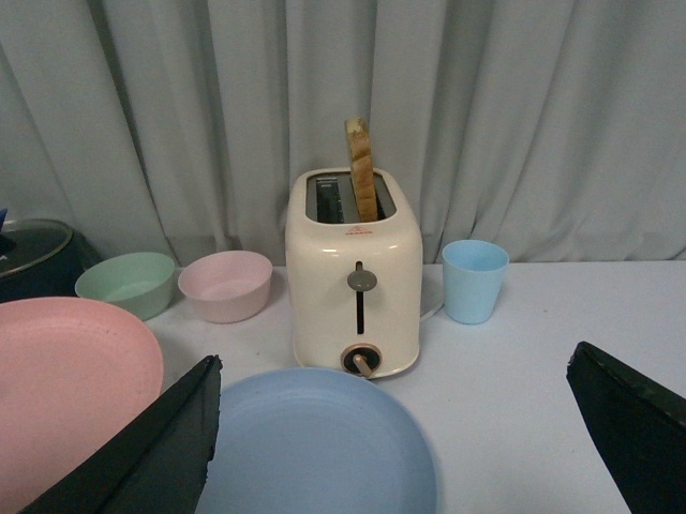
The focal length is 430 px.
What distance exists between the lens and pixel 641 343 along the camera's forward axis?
0.48 m

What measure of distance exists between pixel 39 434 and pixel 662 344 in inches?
25.58

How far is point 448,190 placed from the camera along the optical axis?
55.7 centimetres

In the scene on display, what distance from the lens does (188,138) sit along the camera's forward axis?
0.49 m

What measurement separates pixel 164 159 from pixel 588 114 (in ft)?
1.70

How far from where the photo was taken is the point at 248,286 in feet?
1.92

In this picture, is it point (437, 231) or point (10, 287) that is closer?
point (10, 287)

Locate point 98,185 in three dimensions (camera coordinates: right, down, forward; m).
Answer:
(-0.317, -0.099, 0.547)

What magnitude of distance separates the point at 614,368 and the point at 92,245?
2.188ft

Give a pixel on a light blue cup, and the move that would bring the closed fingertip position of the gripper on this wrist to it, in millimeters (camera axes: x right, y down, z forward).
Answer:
(475, 281), offset (139, -1, 375)

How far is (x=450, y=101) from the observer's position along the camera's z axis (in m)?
0.49

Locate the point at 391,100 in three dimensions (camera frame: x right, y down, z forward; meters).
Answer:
(0.053, -0.178, 0.467)

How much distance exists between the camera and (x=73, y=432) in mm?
384

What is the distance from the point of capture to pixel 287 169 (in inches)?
21.24

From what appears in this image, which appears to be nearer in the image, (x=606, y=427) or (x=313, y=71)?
(x=606, y=427)

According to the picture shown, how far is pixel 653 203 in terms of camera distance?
0.57m

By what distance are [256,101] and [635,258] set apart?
58.3 centimetres

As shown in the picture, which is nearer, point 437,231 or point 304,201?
point 304,201
